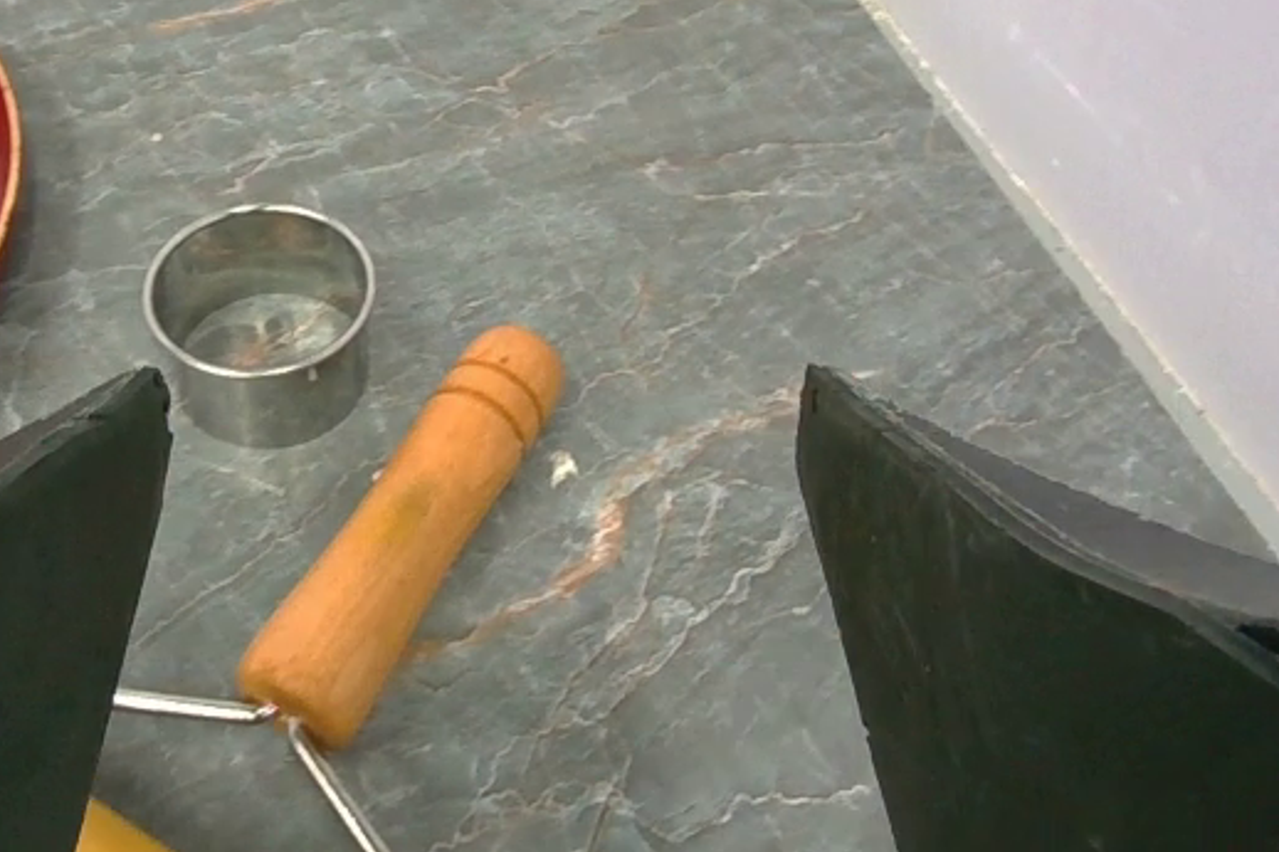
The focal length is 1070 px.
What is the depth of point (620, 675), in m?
0.251
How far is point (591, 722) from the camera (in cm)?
24.3
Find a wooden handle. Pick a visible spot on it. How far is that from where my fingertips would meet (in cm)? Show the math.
Where the fingertips would meet: pixel (482, 394), depth ≈ 14.9 cm
Wooden handle: pixel (324, 650), depth ≈ 21.6 cm
Ahead = object depth − fingertip depth = 21.6 − 14.9 = 6.7 cm
Right of the fingertips ≈ -3.3 cm
Down from the fingertips ≈ 6.0 cm
Straight-line distance = √(ahead² + right² + down²) = √(6.7² + (-3.3)² + 6.0²) = 9.6 cm
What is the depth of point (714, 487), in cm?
28.7
